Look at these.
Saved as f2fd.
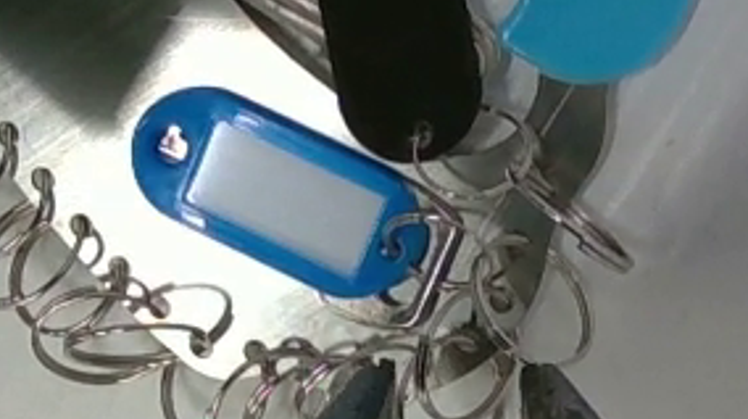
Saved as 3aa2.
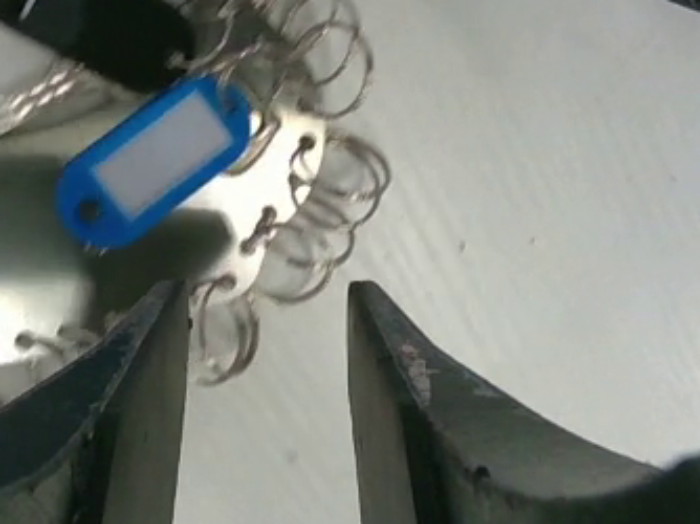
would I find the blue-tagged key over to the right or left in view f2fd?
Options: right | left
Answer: left
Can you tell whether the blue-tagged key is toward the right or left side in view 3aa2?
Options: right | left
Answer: left
